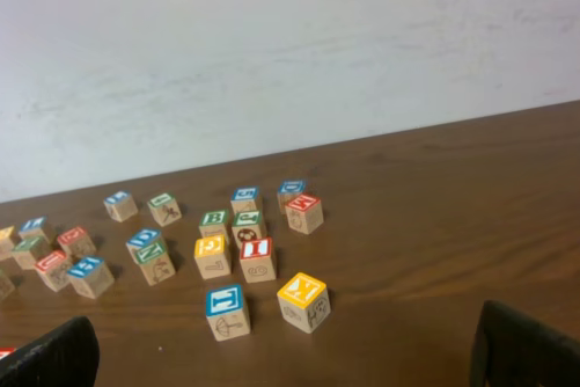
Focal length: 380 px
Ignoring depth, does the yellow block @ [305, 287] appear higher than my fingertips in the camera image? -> Yes.
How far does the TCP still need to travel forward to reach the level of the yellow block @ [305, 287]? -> 17.8 centimeters along the approach axis.
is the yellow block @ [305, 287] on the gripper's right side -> Yes.
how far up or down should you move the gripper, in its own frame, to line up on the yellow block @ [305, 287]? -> It's 11.5 centimeters down.
